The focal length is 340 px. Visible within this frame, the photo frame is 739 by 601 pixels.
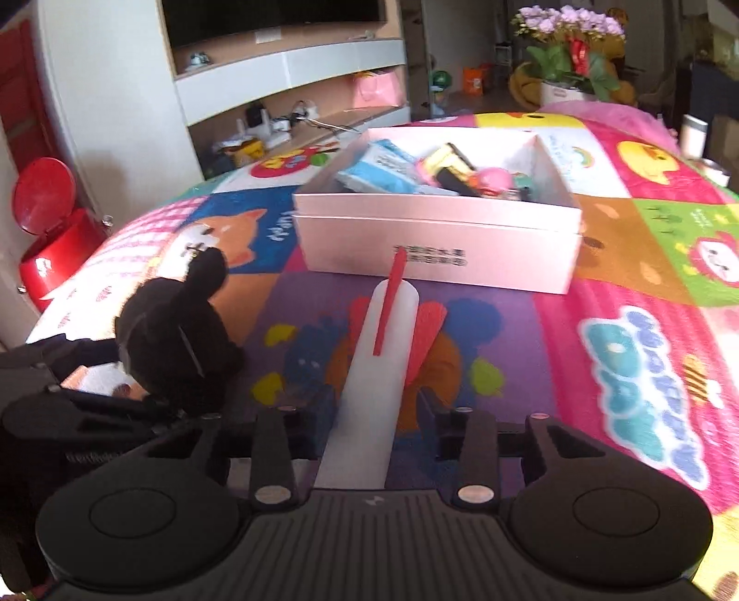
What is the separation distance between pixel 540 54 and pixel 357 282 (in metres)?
1.211

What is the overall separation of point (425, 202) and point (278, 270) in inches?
5.61

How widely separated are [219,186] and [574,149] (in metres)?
0.552

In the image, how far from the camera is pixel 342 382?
0.642 ft

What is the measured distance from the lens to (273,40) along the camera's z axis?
1.284m

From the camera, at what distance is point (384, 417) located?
0.434 ft

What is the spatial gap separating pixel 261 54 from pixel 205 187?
1155 mm

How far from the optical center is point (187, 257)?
333mm

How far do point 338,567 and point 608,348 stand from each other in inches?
8.45

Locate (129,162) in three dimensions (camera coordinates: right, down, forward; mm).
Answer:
(-841, -516, 880)

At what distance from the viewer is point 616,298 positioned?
0.220m

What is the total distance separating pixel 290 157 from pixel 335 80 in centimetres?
188.5

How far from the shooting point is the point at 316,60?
54.75 inches

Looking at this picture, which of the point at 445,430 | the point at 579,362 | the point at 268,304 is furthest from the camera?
the point at 268,304

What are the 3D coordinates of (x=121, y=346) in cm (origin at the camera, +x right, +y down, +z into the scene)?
(-14.6, 2.0, 15.9)

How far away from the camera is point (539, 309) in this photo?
0.218m

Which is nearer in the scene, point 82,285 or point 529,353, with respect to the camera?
point 529,353

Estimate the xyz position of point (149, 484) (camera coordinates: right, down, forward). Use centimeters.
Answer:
(-4.3, 3.3, 5.0)

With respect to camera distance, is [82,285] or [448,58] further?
[448,58]

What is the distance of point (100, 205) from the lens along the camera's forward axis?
0.846 m

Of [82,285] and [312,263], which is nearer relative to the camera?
[312,263]

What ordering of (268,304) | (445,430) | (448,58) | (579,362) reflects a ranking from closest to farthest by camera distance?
(445,430) → (579,362) → (268,304) → (448,58)

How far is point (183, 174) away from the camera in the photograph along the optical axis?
108.0 cm
